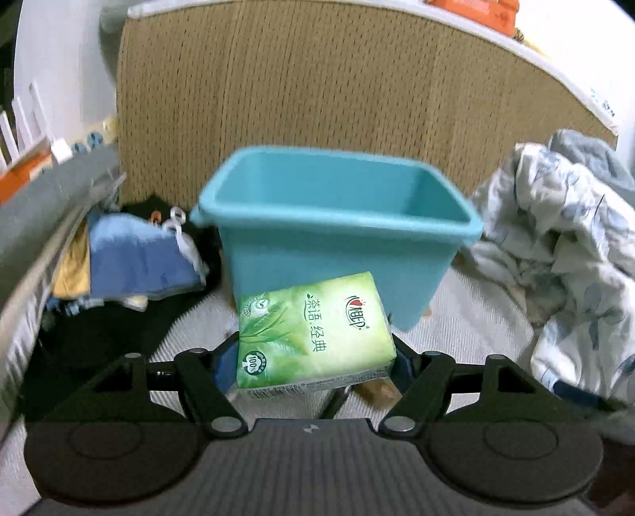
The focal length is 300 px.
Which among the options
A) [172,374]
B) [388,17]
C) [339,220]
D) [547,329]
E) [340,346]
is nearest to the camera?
[172,374]

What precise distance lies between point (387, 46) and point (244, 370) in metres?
0.482

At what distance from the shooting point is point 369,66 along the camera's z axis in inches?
14.98

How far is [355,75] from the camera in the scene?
38.8cm

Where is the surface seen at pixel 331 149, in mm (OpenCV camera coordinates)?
(28, -185, 445)

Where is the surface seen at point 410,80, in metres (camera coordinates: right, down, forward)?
(0.154, -0.298, 0.392)

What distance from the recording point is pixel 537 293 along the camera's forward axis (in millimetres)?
334

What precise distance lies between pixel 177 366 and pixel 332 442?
2.31 inches

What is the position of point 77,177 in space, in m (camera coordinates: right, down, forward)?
(-0.343, -0.128, 0.315)

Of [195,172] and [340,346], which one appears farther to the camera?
[195,172]

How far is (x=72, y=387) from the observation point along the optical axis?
190 millimetres

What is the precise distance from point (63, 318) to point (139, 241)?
14.0 cm

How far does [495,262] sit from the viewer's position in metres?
0.381

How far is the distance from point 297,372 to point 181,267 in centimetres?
26.8

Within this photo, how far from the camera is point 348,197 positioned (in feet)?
1.271

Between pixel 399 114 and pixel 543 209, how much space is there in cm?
26.6

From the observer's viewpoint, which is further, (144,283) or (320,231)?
(144,283)

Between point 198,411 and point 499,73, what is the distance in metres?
0.614

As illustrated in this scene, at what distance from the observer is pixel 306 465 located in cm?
4.8

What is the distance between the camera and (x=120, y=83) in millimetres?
351

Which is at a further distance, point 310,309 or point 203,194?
point 203,194

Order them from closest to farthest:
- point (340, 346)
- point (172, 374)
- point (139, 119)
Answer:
point (172, 374) → point (340, 346) → point (139, 119)

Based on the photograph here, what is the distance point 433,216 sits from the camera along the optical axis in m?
0.335
